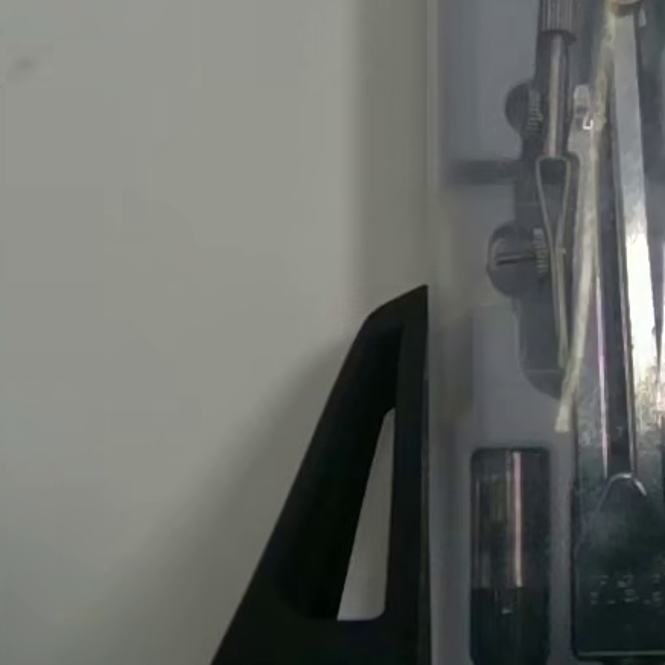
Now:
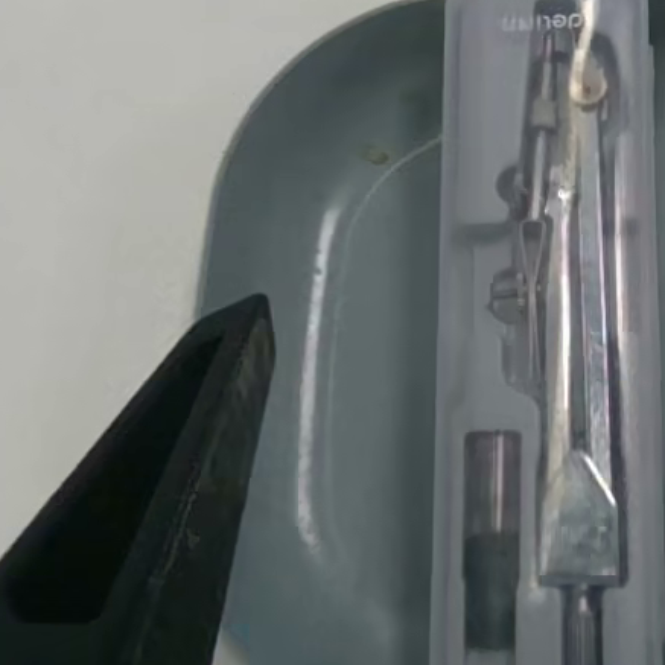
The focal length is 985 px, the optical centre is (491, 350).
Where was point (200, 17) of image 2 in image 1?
out of view
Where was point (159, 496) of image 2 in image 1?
on the gripper
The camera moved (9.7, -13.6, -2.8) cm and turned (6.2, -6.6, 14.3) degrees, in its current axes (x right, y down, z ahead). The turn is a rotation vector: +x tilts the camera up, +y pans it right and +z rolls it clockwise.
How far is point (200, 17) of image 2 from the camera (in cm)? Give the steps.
Match in image 1: out of view, so can't triangulate
Estimated depth ≈ 23.4 cm
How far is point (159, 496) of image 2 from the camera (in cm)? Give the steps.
Match in image 1: it moves with the camera, so can't triangulate
Estimated depth ≈ 8.8 cm
